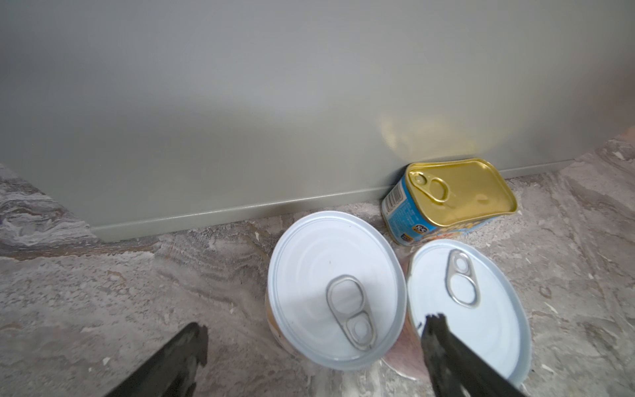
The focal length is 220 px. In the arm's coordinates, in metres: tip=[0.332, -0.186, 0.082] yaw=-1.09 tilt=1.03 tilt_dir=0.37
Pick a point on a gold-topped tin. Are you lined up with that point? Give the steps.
Gold-topped tin: at (460, 192)
Spot straight below the gripper: (303, 335)
Gap right in the image ≈ 0.134 m
Gap up in the image ≈ 0.099 m
Image right, in the arm's axes = (cos(yaw), sin(yaw)) = (cos(-1.09), sin(-1.09)) = (0.462, -0.887)
Image up, in the arm's axes = (-sin(yaw), cos(yaw)) = (0.887, 0.462)
Move = gap right · image right + gap up · image up = 0.134 · (0.462, -0.887) + 0.099 · (0.887, 0.462) = (0.150, -0.073) m
New position = tip + move = (0.332, -0.186) + (0.150, -0.073) = (0.482, -0.259) m
Distance to move = √(0.150² + (-0.073)²) = 0.167 m
Lined up (within 0.02 m)? 0.167 ≥ 0.02, so no
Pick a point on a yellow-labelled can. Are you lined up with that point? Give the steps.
Yellow-labelled can: at (335, 288)
Spot straight below the gripper: (303, 335)
Gap right in the image ≈ 0.016 m
Gap up in the image ≈ 0.021 m
Image right, in the arm's axes = (cos(yaw), sin(yaw)) = (cos(-1.09), sin(-1.09)) = (0.462, -0.887)
Image up, in the arm's axes = (-sin(yaw), cos(yaw)) = (0.887, 0.462)
Move = gap right · image right + gap up · image up = 0.016 · (0.462, -0.887) + 0.021 · (0.887, 0.462) = (0.026, -0.004) m
New position = tip + move = (0.332, -0.186) + (0.026, -0.004) = (0.358, -0.190) m
Distance to move = √(0.026² + (-0.004)²) = 0.026 m
Lined up (within 0.02 m)? 0.026 ≥ 0.02, so no
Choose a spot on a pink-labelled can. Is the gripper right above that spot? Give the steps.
Pink-labelled can: at (467, 309)
Spot straight below the gripper: (303, 335)
Gap right in the image ≈ 0.095 m
Gap up in the image ≈ 0.013 m
Image right, in the arm's axes = (cos(yaw), sin(yaw)) = (cos(-1.09), sin(-1.09)) = (0.462, -0.887)
Image up, in the arm's axes = (-sin(yaw), cos(yaw)) = (0.887, 0.462)
Move = gap right · image right + gap up · image up = 0.095 · (0.462, -0.887) + 0.013 · (0.887, 0.462) = (0.055, -0.078) m
New position = tip + move = (0.332, -0.186) + (0.055, -0.078) = (0.387, -0.264) m
Distance to move = √(0.055² + (-0.078)²) = 0.095 m
Lined up (within 0.02 m)? 0.095 ≥ 0.02, so no
